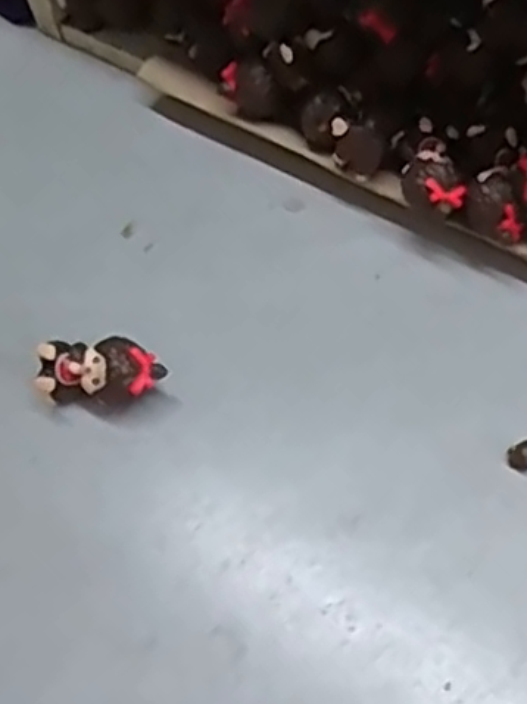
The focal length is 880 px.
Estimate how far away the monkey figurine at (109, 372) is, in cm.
32.4
